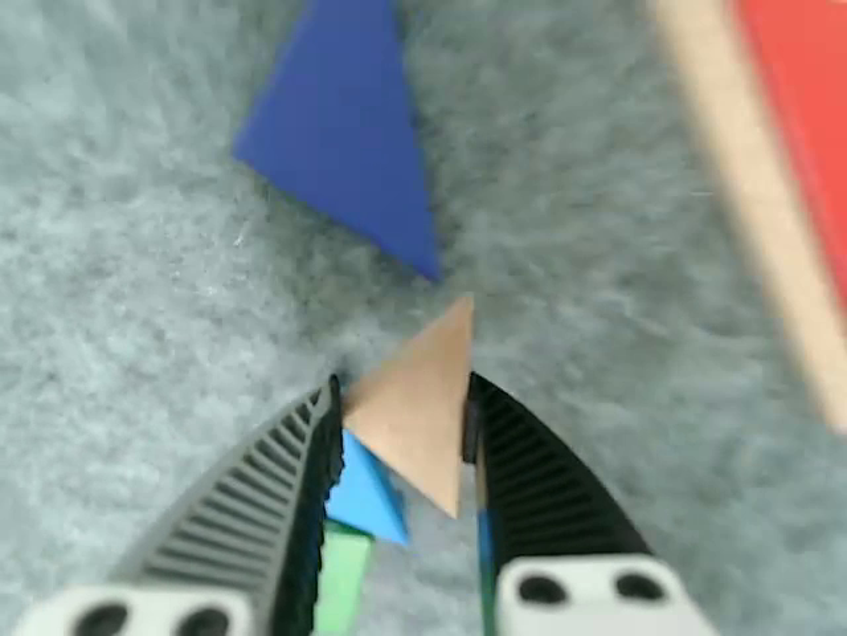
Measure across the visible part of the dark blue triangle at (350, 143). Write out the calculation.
Actual size ~ 3.3 cm
Edges: (244, 161), (415, 132)
Size in pixels = sqrt((415 - 244)**2 + (161 - 132)**2) = 173 px
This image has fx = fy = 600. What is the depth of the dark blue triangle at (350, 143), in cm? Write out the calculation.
Distance from the camera = focal length * actual size / size in pixels = 600 * 3.3 / 173 = 11.4 cm
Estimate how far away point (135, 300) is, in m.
0.139
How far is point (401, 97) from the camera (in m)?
0.112
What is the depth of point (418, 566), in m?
0.169
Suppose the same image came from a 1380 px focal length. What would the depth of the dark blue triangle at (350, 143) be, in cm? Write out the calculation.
Distance from the camera = focal length * actual size / size in pixels = 1380 * 3.3 / 173 = 26.3 cm
